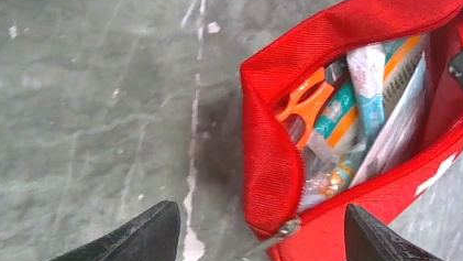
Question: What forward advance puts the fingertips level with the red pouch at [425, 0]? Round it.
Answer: 10 centimeters

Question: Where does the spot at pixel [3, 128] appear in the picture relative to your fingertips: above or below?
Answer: above

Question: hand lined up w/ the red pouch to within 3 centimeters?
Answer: no

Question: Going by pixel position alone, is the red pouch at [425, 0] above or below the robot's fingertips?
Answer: above

